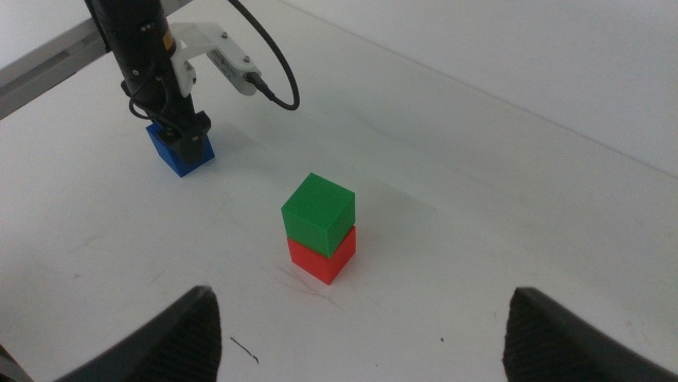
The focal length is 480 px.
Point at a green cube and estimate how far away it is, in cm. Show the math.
Pixel: (319, 208)
Edge pixels: (289, 198), (349, 229)
Apparent span = √((349 − 289)² + (229 − 198)²) = 68 px
Physical span ≈ 6.7 cm
Depth = focal length × physical span / apparent span = 480 × 6.7 / 68 = 47.3 cm
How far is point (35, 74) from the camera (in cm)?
76.9
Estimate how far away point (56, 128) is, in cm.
64.6
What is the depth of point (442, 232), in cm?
53.7
